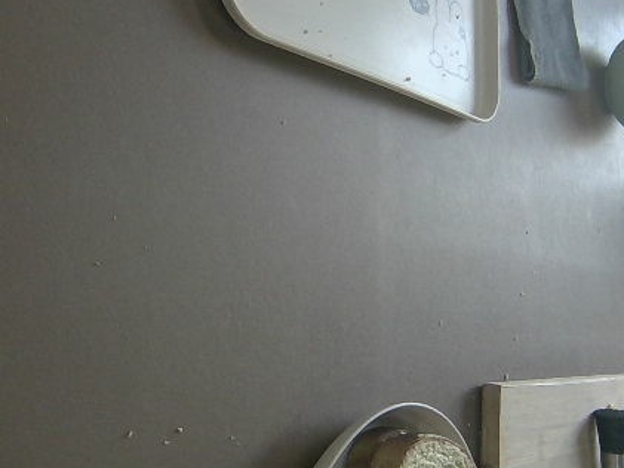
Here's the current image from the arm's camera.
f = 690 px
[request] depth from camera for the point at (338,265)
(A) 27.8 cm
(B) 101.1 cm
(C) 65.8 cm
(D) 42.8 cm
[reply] D
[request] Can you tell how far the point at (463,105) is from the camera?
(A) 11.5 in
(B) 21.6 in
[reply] B
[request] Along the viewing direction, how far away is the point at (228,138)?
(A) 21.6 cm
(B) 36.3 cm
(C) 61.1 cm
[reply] B
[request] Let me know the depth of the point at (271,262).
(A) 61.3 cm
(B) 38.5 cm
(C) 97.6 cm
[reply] B
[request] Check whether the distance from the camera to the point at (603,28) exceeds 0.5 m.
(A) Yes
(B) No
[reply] A
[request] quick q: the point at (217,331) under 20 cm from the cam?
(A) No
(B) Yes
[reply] A
